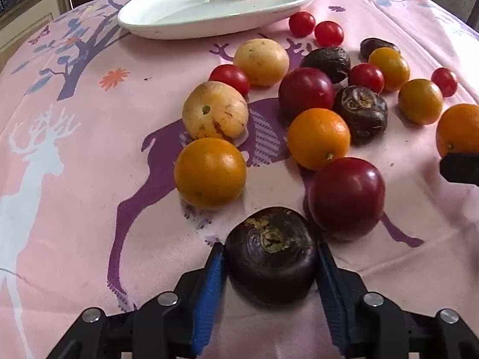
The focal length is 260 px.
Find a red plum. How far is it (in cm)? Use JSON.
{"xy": [345, 196], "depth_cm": 11.1}
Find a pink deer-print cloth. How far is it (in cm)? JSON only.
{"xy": [60, 238], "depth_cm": 12.6}
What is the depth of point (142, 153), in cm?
16.1
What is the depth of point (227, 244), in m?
0.112
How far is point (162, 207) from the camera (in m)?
0.142
